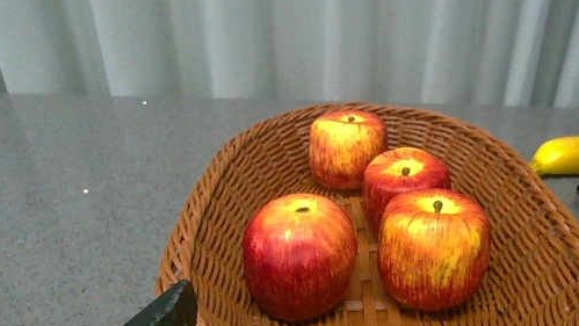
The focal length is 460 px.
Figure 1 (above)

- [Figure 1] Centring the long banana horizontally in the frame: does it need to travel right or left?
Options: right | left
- left
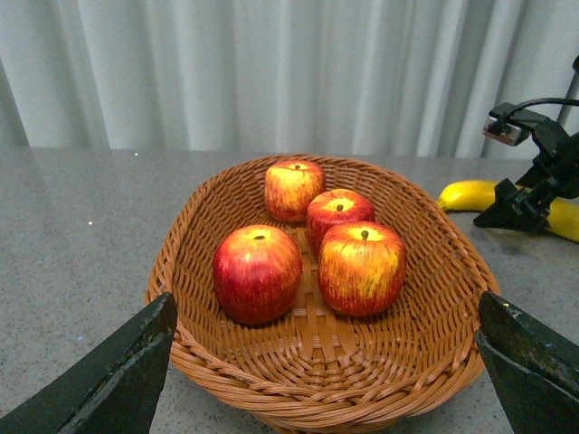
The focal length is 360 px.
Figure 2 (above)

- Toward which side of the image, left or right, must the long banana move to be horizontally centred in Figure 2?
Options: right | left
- left
